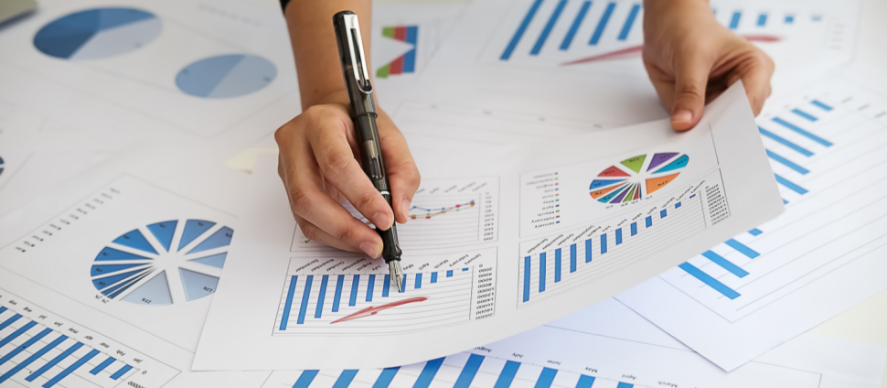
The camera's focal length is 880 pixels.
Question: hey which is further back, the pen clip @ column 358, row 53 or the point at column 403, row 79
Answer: point at column 403, row 79

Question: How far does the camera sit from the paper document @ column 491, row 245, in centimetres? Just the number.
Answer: 42.4

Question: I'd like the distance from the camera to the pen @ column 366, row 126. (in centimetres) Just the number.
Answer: 43.0

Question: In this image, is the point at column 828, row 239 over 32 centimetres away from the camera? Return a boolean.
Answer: true

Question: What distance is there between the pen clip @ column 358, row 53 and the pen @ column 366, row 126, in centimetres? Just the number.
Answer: 3.6

